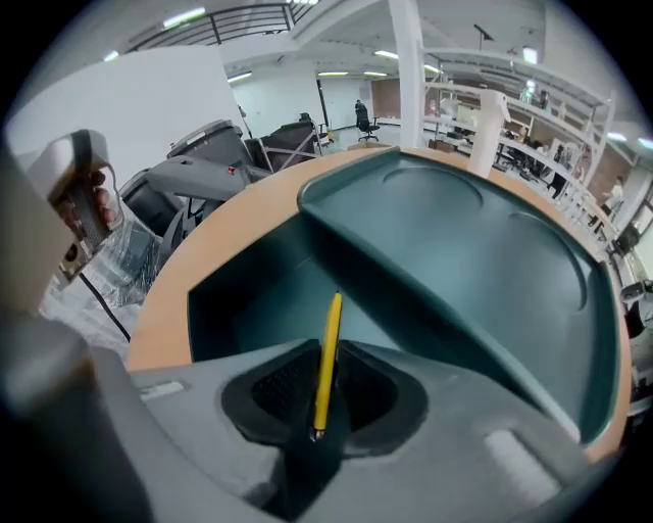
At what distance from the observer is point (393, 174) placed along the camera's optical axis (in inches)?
5.11

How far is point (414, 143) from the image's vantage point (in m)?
1.552

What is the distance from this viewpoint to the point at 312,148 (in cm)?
115.8

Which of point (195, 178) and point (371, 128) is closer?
point (195, 178)

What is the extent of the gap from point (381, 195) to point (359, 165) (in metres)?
0.046

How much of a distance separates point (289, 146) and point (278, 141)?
0.332 feet

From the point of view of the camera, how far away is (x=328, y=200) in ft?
0.391

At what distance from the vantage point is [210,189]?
1.240 feet

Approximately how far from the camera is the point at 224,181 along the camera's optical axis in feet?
1.471

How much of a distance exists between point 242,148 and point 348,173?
126.6cm

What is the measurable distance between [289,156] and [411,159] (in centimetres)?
126.3

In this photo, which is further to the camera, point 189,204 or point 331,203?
point 189,204

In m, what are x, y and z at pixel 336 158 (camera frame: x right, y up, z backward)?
(0.022, 0.286, -0.383)

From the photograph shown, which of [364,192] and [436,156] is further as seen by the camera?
[436,156]

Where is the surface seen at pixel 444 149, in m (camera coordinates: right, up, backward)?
(1.473, 1.416, -1.418)

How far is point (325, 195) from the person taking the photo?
124 mm

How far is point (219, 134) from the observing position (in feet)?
2.348
